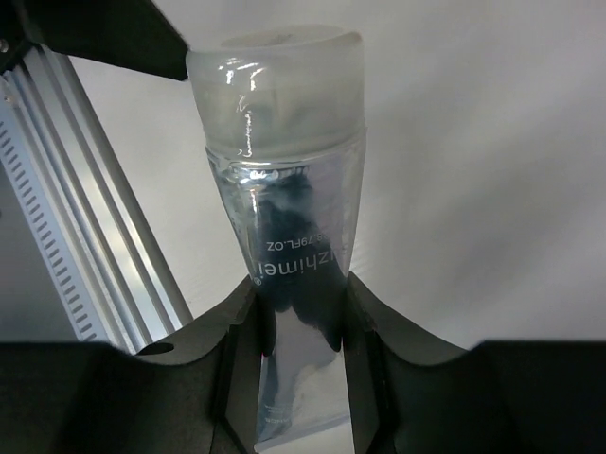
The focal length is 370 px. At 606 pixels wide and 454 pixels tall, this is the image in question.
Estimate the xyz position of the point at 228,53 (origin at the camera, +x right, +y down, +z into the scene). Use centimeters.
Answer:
(-1.7, -3.9, 8.1)

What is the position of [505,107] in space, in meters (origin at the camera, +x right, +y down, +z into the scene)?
(0.131, -0.082, 0.243)

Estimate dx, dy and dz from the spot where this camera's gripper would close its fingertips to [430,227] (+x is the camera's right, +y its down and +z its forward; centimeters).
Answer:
(8.9, -2.2, 11.3)

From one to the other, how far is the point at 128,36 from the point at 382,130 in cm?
18.0

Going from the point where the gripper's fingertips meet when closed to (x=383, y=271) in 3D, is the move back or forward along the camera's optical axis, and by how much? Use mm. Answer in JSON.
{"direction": "forward", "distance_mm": 126}

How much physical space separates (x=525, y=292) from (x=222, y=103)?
9.38 inches

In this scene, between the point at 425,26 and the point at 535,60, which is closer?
the point at 535,60

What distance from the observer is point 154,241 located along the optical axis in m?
0.349

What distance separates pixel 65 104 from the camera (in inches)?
15.01

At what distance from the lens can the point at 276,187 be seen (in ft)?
0.307

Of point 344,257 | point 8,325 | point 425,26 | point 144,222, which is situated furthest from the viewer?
point 8,325

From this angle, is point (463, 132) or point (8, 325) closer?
point (463, 132)

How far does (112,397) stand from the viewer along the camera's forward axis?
4.1cm

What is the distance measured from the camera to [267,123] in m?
0.086

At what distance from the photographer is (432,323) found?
264mm

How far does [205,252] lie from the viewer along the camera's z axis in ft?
1.078

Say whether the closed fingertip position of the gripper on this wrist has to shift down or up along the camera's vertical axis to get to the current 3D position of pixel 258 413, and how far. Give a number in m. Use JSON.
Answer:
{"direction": "down", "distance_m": 0.046}

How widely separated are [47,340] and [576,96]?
0.528 m

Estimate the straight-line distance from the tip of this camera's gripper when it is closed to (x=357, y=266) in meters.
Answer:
0.139

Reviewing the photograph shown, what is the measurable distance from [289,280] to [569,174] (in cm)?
21.8

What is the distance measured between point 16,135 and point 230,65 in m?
0.454

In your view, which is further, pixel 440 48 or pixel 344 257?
pixel 440 48

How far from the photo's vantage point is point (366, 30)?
0.272 m

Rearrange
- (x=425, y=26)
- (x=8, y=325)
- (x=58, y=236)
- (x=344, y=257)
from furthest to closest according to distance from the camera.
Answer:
(x=8, y=325) > (x=58, y=236) > (x=425, y=26) > (x=344, y=257)

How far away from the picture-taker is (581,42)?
0.746 ft

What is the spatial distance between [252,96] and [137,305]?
332 mm

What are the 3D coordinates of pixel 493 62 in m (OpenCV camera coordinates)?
(0.124, -0.112, 0.244)
